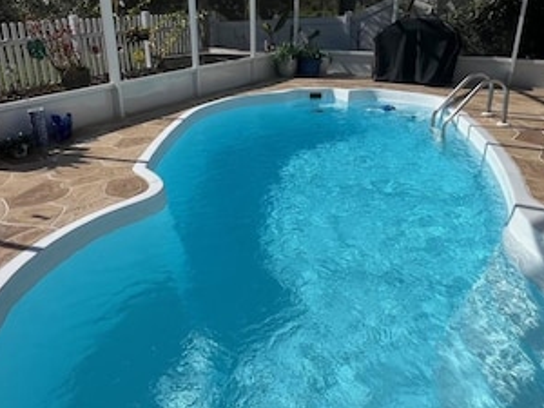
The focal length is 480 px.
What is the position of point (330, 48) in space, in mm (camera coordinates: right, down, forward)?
(1428, -3857, 12000)

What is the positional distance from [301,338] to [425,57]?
7061mm

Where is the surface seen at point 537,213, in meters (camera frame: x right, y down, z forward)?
(2.04, 0.07, 3.85)

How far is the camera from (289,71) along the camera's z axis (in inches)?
402

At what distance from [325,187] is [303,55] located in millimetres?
5155

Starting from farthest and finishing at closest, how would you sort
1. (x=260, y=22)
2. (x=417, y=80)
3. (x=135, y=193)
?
(x=260, y=22) > (x=417, y=80) > (x=135, y=193)

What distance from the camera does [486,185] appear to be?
5.17 m

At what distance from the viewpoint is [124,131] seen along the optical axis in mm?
6454

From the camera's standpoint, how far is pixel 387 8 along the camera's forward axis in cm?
1116

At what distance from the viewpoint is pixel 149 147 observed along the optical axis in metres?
5.72

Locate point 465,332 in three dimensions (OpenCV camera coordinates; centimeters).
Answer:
(137, 92, 353)

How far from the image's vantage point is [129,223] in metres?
4.11

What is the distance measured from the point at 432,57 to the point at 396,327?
6684mm

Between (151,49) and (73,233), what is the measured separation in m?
6.77

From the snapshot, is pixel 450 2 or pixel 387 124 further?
pixel 450 2

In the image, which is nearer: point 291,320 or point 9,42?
point 291,320

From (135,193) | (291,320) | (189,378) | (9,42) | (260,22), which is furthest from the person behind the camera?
(260,22)

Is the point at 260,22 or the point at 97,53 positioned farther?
the point at 260,22

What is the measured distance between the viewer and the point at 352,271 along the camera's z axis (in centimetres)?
430

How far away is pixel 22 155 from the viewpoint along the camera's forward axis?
17.9 ft

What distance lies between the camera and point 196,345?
11.1ft

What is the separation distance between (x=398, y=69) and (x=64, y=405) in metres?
8.23

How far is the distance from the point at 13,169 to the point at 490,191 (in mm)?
4988
